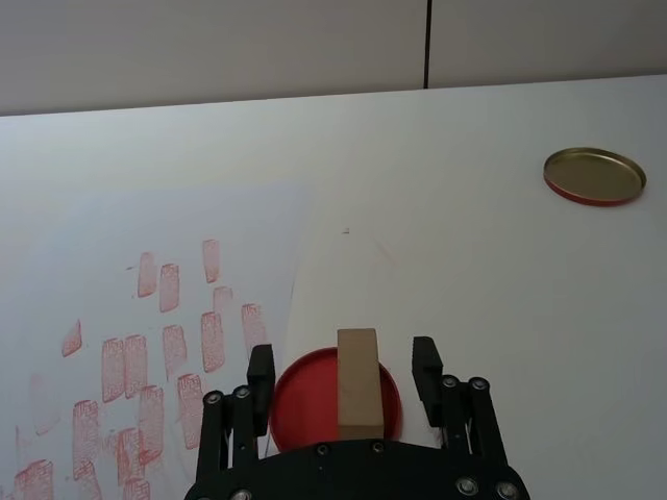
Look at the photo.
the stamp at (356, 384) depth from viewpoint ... 15.4 cm
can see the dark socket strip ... False
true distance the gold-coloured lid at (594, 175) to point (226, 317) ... 28.1 cm
